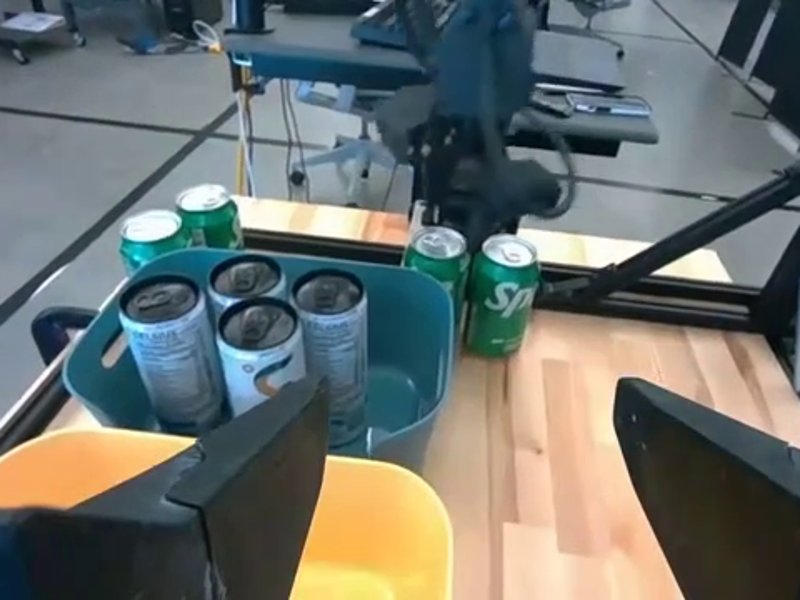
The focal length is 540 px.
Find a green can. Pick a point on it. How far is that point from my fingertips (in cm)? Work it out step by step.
Where the fingertips would meet: pixel (476, 400), depth ~ 11.0 cm
Green can: pixel (505, 280), depth ~ 51.2 cm
Forward = object depth - fingertip depth = 51.2 - 11.0 = 40.2 cm
Right of the fingertips ~ 6.5 cm
Down from the fingertips ~ -4.2 cm
Straight-line distance = sqrt(forward**2 + right**2 + down**2) = sqrt(40.2**2 + 6.5**2 + (-4.2)**2) = 40.9 cm
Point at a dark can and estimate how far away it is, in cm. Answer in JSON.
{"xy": [164, 319], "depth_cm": 36.4}
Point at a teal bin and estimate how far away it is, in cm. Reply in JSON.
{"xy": [412, 322], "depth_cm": 50.4}
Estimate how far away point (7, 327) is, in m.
1.704
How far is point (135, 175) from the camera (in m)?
2.502
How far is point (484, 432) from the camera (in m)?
0.503
